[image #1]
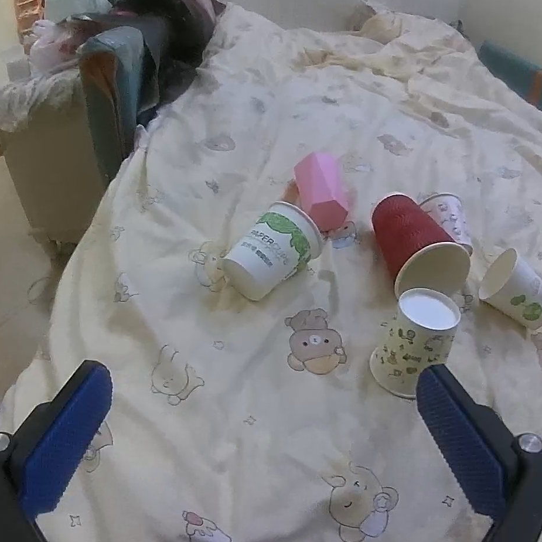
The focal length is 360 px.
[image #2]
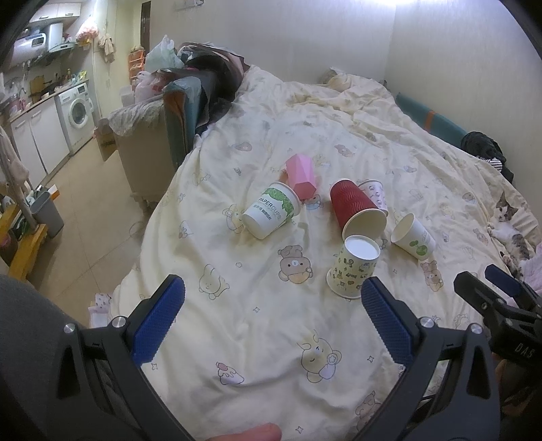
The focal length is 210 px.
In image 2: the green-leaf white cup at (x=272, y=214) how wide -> about 0.06 metres
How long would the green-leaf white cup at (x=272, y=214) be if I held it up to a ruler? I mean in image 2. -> about 0.10 metres
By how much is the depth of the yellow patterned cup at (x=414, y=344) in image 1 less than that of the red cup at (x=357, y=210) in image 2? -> 0.07 metres
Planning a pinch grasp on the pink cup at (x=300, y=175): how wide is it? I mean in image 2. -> about 0.06 metres
